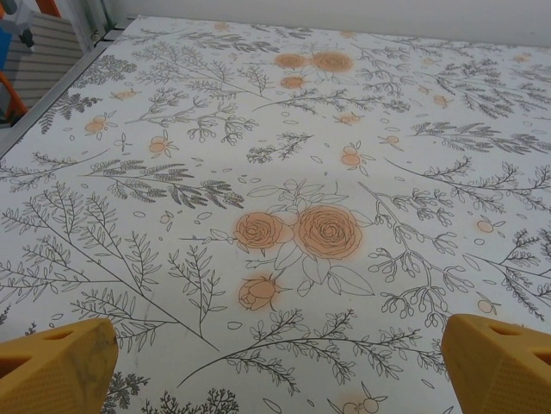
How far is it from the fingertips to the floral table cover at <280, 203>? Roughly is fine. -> About 5 in.
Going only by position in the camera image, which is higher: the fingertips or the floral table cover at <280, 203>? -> The floral table cover at <280, 203>.
